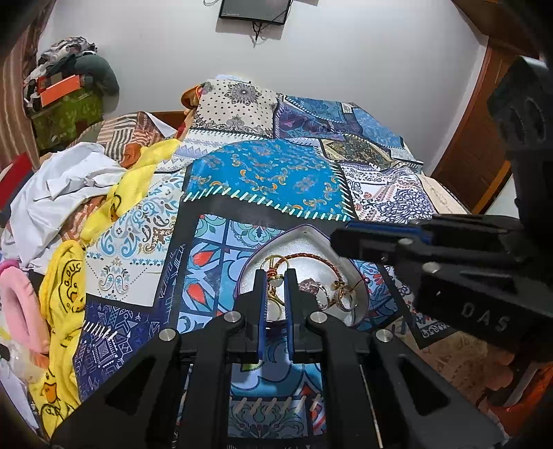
- the spot at pixel (130, 94) depth estimate (cm): 103.0
- the spot at pixel (427, 239) camera range (cm): 9.5
- more distant: the spot at pixel (378, 83) or the spot at pixel (135, 238): spot at pixel (378, 83)
- the spot at pixel (438, 151) z distance from camera (cm): 172.2
- Distance (the spot at pixel (438, 151), the spot at pixel (391, 88)) (cm): 99.9
- the spot at pixel (391, 88) camera distance (cm): 126.1
- the spot at pixel (161, 302) z-depth (cm): 15.3
